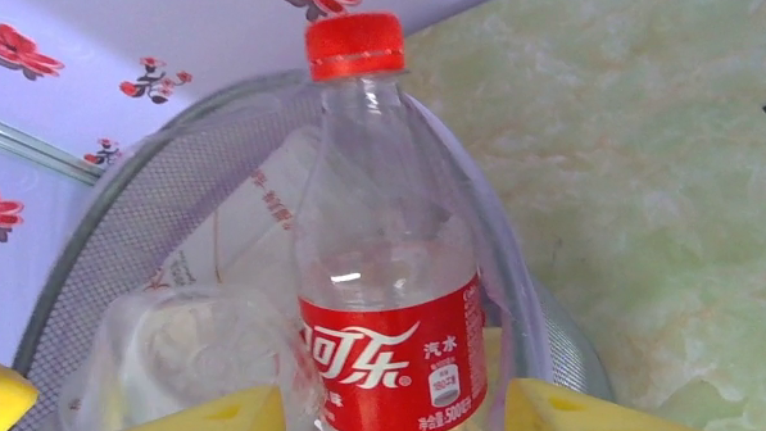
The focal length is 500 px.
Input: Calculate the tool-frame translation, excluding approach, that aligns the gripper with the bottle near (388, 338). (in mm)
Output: left: 1 mm, then down: 22 mm
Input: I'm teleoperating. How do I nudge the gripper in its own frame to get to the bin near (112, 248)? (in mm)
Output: left: 147 mm, then down: 58 mm, then forward: 163 mm
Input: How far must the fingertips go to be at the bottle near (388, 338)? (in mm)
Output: around 52 mm
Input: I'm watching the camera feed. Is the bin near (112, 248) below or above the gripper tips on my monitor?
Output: above
